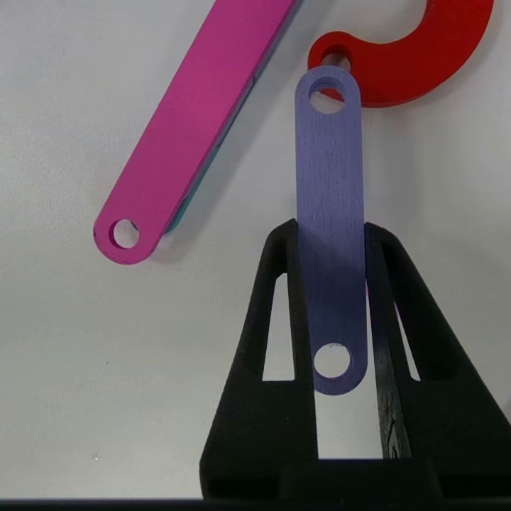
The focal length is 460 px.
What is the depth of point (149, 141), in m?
0.140
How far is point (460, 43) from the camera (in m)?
0.140
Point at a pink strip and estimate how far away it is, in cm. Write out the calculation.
Pixel: (242, 25)
Edge pixels: (158, 105), (218, 138)
Size in the image = sqrt((218 - 158)^2 + (138 - 105)^2) = 68 px
Actual size: about 2.1 cm
Depth = focal length * actual size / size in the image = 460 * 2.1 / 68 = 14.2 cm
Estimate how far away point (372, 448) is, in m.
0.163
